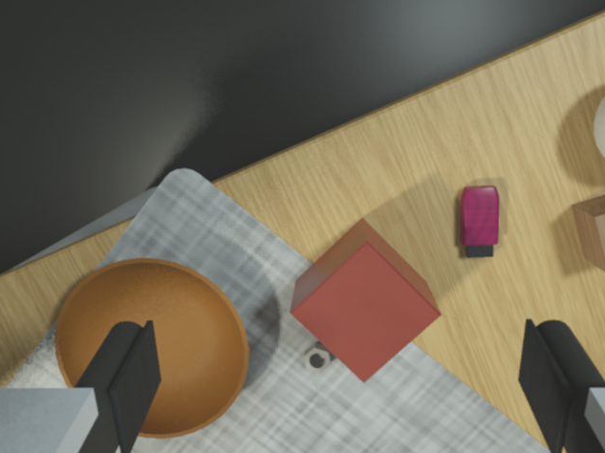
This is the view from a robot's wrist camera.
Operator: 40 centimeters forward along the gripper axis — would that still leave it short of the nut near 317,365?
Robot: no
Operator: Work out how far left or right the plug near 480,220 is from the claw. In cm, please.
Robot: 8.8 centimeters to the right
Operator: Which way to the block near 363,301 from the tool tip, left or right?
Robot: right
